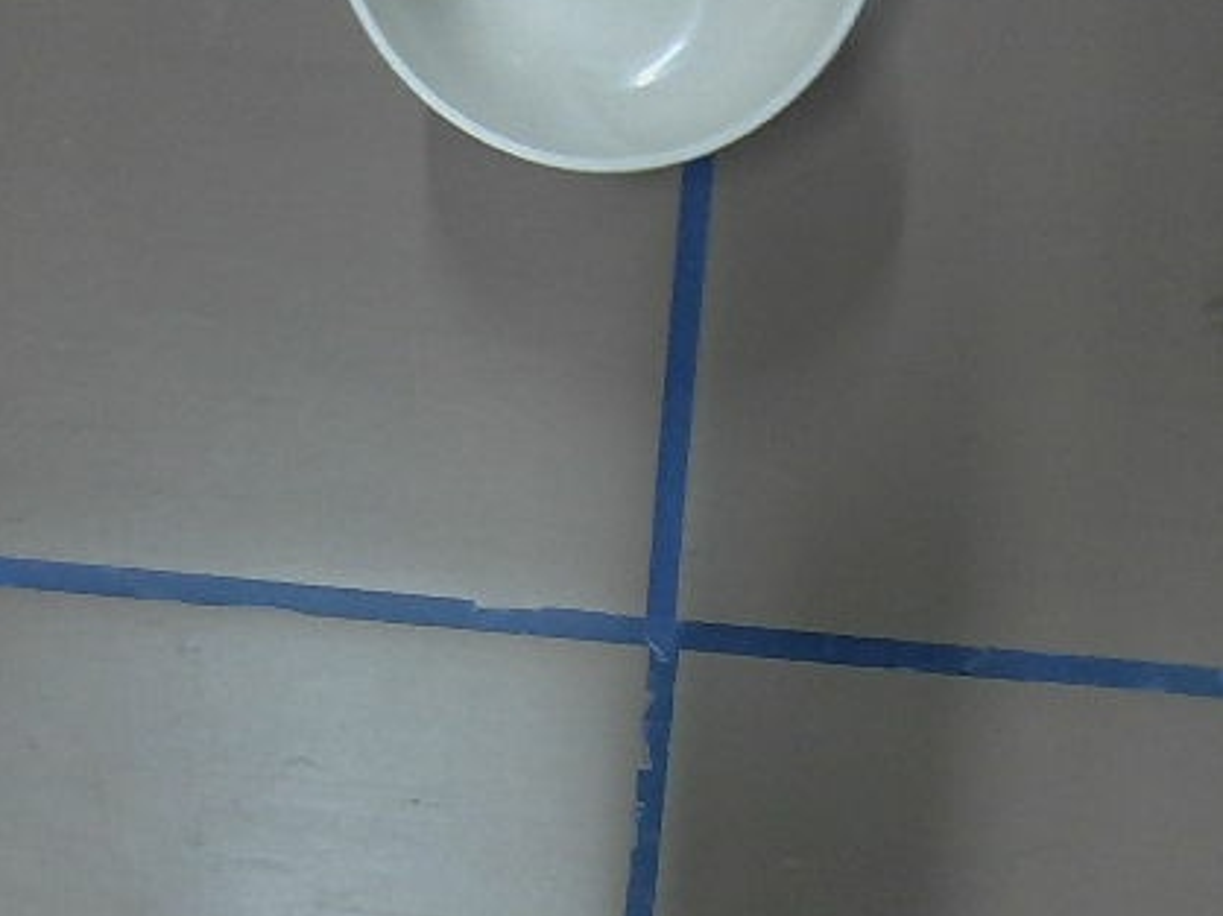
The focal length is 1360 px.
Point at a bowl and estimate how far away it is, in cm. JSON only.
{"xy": [586, 51], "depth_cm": 42.5}
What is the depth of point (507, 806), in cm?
46.1
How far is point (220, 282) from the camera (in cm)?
44.3
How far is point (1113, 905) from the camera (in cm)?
46.0
